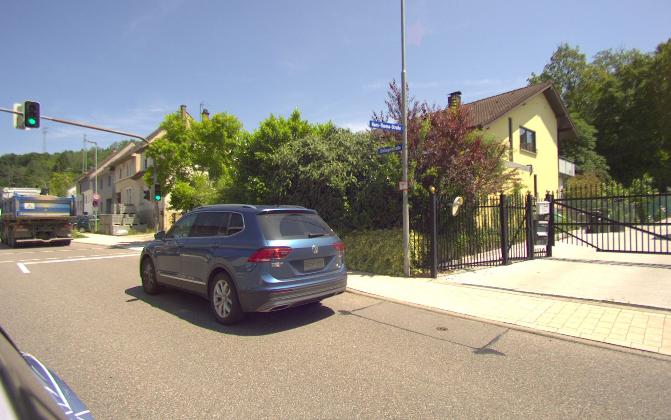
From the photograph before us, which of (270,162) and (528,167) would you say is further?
(528,167)

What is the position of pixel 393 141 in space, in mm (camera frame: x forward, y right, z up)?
(9158, 1668, 1713)

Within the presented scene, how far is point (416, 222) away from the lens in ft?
27.4

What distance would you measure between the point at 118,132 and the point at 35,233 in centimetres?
709

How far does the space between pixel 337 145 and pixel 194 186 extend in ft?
34.9

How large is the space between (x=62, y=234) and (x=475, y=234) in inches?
804

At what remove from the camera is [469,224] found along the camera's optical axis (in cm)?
979

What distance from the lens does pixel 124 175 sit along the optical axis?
3711 cm

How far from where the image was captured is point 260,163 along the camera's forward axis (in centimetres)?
1197

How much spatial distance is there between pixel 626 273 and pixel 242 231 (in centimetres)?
767

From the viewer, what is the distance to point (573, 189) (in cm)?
2679

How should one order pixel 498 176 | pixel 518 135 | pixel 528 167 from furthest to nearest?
pixel 518 135
pixel 528 167
pixel 498 176

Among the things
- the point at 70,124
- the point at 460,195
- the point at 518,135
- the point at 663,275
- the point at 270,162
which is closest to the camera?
the point at 663,275

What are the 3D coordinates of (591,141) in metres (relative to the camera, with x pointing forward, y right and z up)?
(35.59, 26.61, 6.63)

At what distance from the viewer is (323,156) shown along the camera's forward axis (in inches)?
385

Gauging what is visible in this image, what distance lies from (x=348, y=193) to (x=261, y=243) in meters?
5.39

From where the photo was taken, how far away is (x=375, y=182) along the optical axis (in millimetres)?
8388

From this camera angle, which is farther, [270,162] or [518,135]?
[518,135]

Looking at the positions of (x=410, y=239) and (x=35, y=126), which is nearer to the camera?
(x=410, y=239)

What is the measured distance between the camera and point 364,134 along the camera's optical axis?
1076cm

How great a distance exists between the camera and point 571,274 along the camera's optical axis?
23.3ft

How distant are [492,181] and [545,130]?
1793 centimetres

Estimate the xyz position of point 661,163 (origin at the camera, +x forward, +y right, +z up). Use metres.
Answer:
(38.64, 36.71, 4.83)
